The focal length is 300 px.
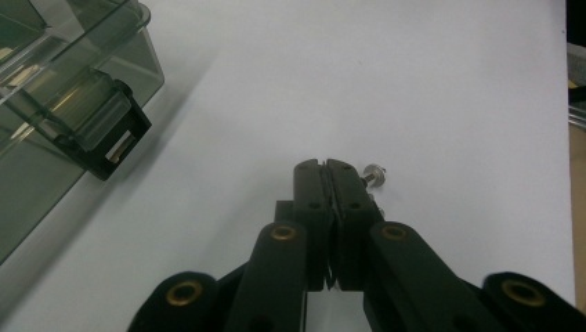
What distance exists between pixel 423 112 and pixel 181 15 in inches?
5.11

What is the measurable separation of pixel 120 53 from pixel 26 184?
0.048 metres

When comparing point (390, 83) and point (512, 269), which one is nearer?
point (512, 269)

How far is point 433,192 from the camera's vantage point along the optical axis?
0.121 metres

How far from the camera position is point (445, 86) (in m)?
0.149

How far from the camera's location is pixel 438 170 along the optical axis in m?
0.126

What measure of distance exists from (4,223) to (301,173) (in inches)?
3.41

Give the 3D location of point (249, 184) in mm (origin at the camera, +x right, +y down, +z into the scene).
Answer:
(-17, 7, 115)

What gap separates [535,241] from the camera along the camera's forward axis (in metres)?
0.116

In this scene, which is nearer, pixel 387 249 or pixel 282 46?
pixel 387 249

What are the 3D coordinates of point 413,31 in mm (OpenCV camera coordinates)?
(67, -75, 166)

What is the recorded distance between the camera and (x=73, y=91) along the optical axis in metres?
0.084

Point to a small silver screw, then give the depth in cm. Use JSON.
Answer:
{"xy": [373, 172], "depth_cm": 11.4}

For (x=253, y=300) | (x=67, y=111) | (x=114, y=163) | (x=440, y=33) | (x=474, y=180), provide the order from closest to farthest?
(x=253, y=300), (x=67, y=111), (x=114, y=163), (x=474, y=180), (x=440, y=33)

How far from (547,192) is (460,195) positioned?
1.59 inches

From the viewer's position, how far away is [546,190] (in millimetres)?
127

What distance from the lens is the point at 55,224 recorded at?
10.0cm

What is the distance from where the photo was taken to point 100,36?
3.47 inches
